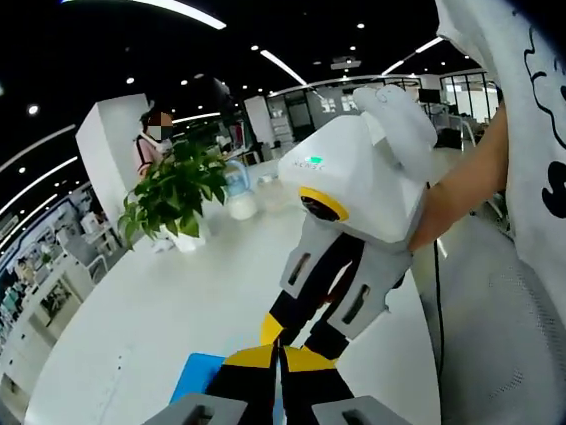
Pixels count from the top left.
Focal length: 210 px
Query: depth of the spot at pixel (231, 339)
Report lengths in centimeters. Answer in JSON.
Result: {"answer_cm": 31.4}
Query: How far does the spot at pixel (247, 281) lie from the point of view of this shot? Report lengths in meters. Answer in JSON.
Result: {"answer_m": 0.447}
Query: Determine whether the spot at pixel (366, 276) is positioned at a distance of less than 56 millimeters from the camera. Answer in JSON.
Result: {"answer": false}
